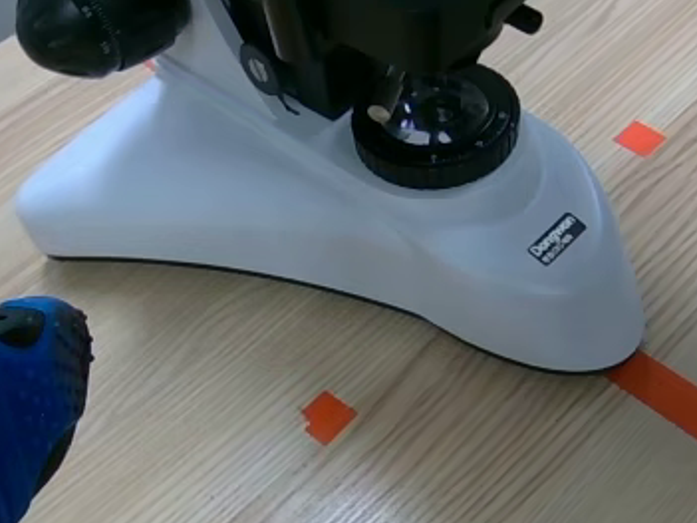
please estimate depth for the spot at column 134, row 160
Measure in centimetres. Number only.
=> 36.7
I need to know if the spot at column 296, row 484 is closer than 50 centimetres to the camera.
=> yes
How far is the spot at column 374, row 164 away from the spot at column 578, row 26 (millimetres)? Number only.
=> 227
